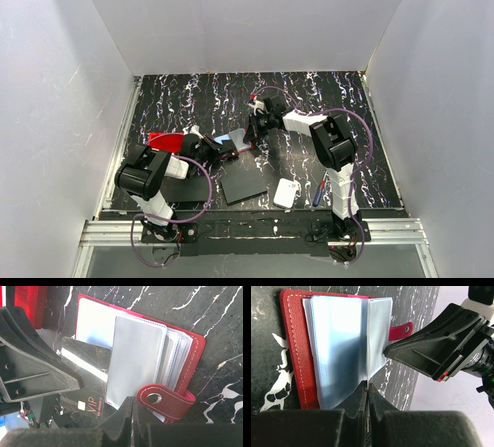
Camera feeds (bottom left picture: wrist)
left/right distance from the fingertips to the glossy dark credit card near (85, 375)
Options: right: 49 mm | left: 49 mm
left: 49 mm
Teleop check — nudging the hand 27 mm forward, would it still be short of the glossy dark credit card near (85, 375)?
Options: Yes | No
Yes
